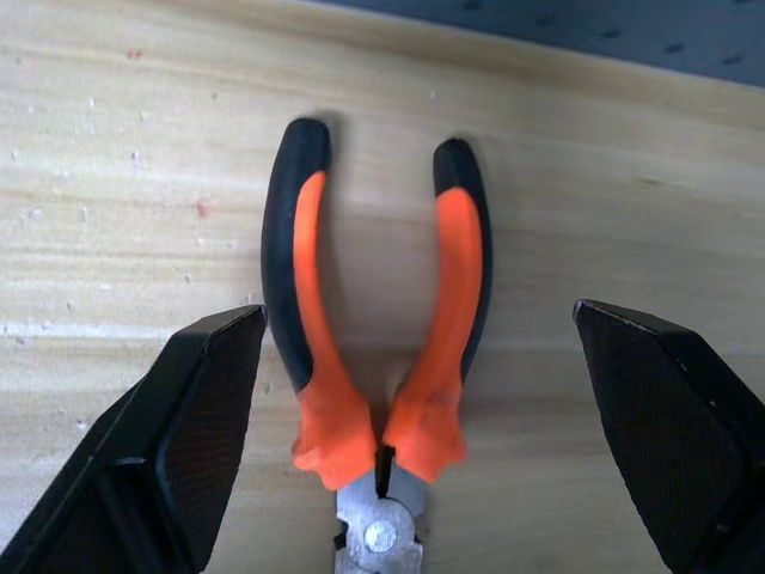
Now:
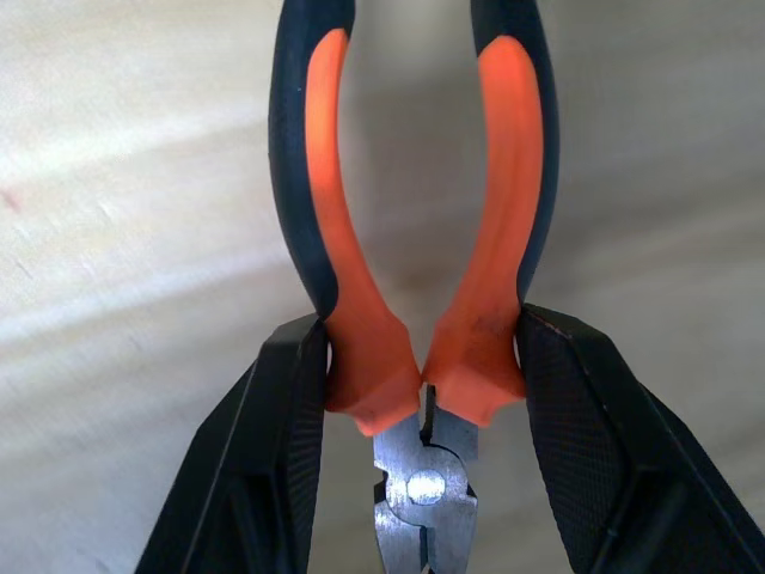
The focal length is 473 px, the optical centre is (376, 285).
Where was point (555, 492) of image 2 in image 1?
on the gripper
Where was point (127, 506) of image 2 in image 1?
hidden
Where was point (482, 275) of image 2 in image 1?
moved
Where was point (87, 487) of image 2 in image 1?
hidden
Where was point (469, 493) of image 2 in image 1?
on the gripper
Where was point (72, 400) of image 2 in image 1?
hidden
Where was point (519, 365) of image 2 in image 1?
on the gripper
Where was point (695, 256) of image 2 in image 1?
hidden
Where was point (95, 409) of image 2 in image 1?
hidden
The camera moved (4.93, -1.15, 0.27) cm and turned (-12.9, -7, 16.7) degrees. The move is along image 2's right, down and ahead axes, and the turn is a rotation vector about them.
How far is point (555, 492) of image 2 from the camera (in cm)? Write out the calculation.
Same point in image 1: it moves with the camera, so can't triangulate
Depth by eye ≈ 8.0 cm
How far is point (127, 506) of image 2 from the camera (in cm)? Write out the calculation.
Same point in image 1: hidden, so can't triangulate
Depth by eye ≈ 12.4 cm
